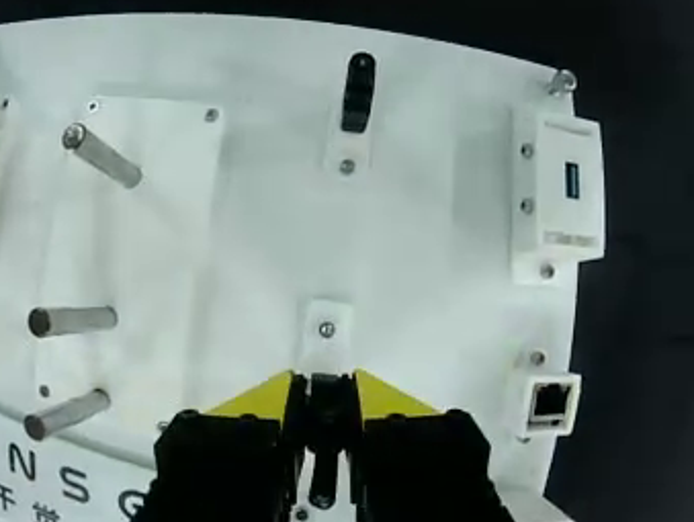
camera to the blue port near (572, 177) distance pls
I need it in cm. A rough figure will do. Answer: It's 12 cm away.
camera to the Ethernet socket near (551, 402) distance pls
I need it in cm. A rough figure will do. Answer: It's 13 cm away.
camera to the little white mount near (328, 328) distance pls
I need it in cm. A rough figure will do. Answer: It's 14 cm away.
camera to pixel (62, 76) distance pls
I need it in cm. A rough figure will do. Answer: It's 14 cm away.
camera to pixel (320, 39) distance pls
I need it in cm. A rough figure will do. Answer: It's 15 cm away.
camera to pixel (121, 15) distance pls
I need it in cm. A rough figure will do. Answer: It's 14 cm away.
